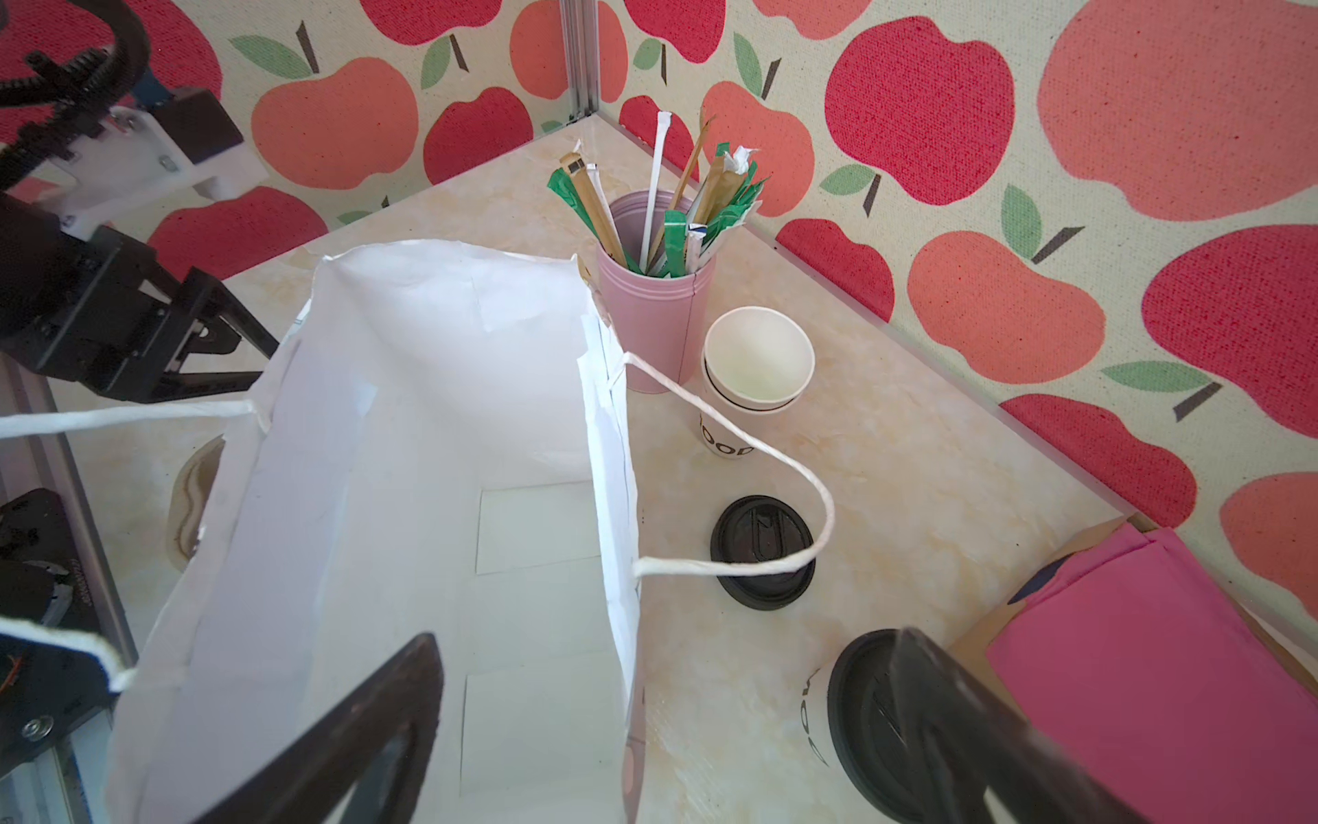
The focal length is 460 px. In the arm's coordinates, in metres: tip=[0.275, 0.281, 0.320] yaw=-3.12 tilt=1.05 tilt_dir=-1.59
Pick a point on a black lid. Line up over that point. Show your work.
Black lid: at (863, 706)
Spot straight below the gripper: (633, 700)
Error right in the image: about 0.124 m
Error up in the image: about -0.007 m
Image right, in the arm's axes = (cos(yaw), sin(yaw)) = (cos(-3.12), sin(-3.12)) = (-1.000, -0.022)
Image up, in the arm's axes = (-sin(yaw), cos(yaw)) = (0.022, -1.000)
Move = error right * image right + error up * image up = 0.124 * (-1.000, -0.022) + (-0.007) * (0.022, -1.000) = (-0.124, 0.004) m
New position = tip + move = (0.275, 0.281) + (-0.124, 0.004) = (0.151, 0.285) m
Length of the move = sqrt((-0.124)^2 + 0.004^2) = 0.124 m
Lined up to begin with (within 0.02 m)? 0.124 >= 0.02, so no
